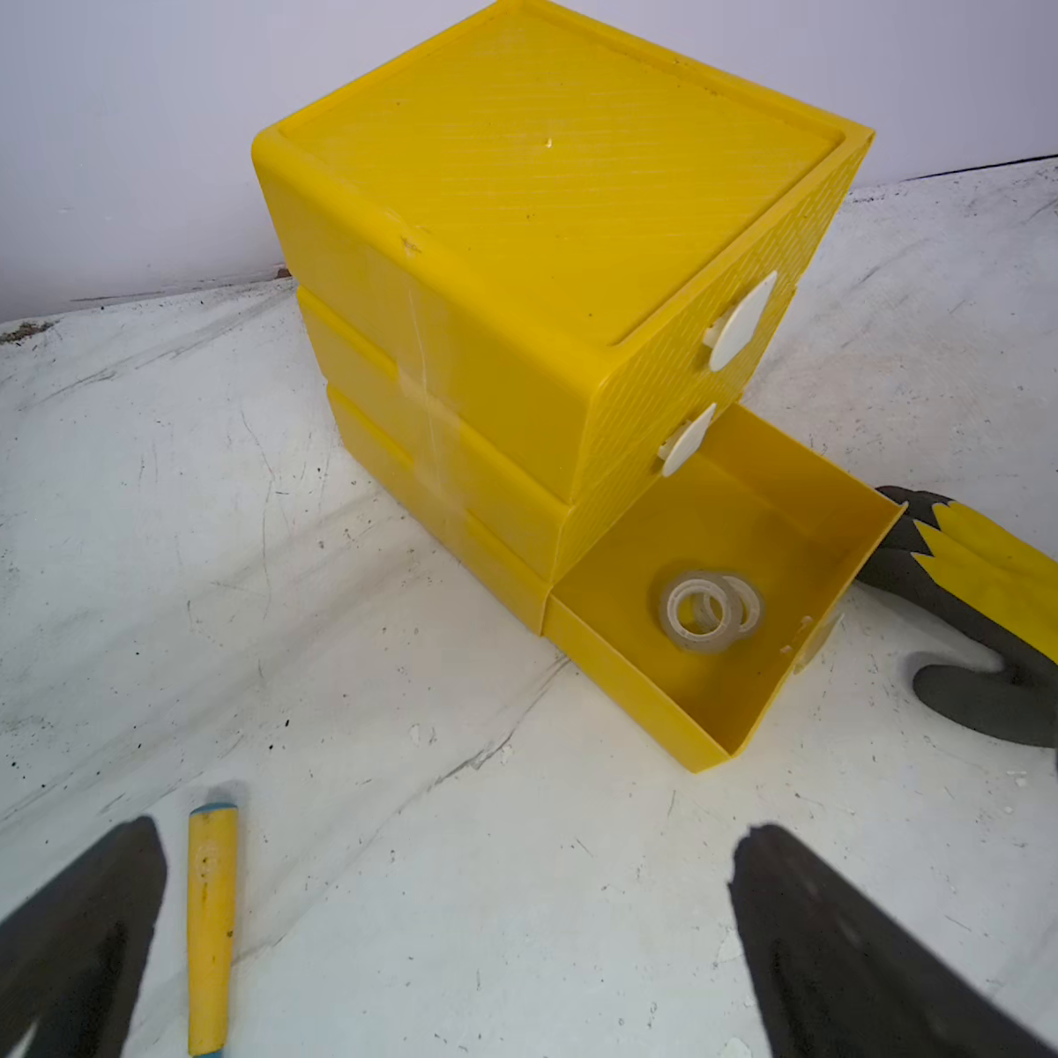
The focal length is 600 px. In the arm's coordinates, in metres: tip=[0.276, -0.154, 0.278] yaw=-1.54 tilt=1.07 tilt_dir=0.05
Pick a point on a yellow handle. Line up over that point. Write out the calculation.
Yellow handle: pixel (213, 824)
Going straight down, the gripper lands at: (473, 926)
Gap right in the picture ≈ -0.138 m
Gap up in the picture ≈ 0.043 m
Picture right, in the arm's axes = (cos(yaw), sin(yaw)) = (cos(-1.54), sin(-1.54)) = (0.031, -1.000)
Picture up, in the arm's axes = (-sin(yaw), cos(yaw)) = (1.000, 0.031)
Move = gap right * picture right + gap up * picture up = -0.138 * (0.031, -1.000) + 0.043 * (1.000, 0.031) = (0.039, 0.139) m
Target = tip + move = (0.276, -0.154) + (0.039, 0.139) = (0.315, -0.015) m
Length of the move = sqrt(0.039^2 + 0.139^2) = 0.144 m
Lined up before moving (within 0.02 m)? 0.144 >= 0.02, so no
